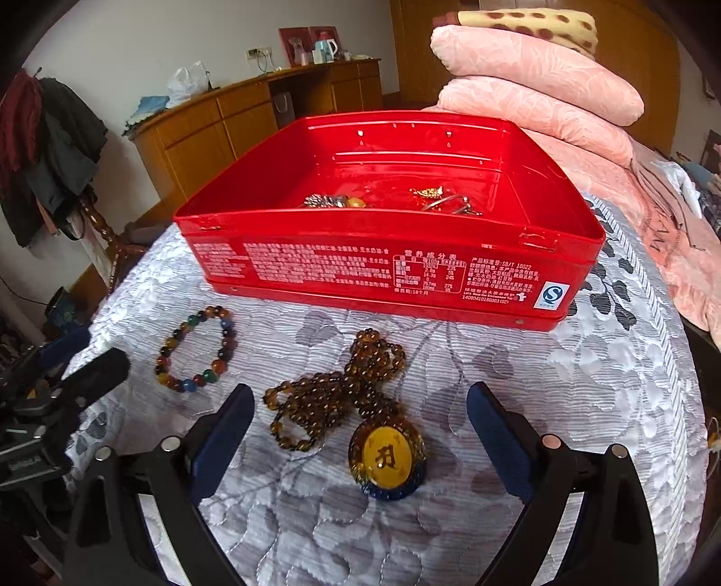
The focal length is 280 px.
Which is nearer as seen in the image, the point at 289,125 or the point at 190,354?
the point at 190,354

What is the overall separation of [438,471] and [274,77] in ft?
6.500

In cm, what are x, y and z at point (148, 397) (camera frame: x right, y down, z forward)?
(-14.1, 6.0, 13.8)

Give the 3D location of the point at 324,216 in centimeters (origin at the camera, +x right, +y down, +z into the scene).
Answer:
(-1.6, -4.0, 11.6)

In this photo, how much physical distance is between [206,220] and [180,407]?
0.111 metres

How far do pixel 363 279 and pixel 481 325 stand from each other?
73mm

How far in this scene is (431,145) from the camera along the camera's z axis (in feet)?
0.889

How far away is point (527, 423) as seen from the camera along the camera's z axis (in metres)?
0.075

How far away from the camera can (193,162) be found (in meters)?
1.140

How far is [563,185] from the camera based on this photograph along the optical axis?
130 mm

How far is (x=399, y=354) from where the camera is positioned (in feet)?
0.457

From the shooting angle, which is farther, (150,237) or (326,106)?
(326,106)

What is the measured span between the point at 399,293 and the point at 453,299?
0.092 ft

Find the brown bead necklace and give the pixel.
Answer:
[334, 388]

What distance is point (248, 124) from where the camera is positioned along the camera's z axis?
4.234ft

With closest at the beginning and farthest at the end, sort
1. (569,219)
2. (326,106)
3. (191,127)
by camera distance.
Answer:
1. (569,219)
2. (191,127)
3. (326,106)

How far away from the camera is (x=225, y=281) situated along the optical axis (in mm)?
175

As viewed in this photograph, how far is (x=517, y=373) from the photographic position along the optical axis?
12.7cm
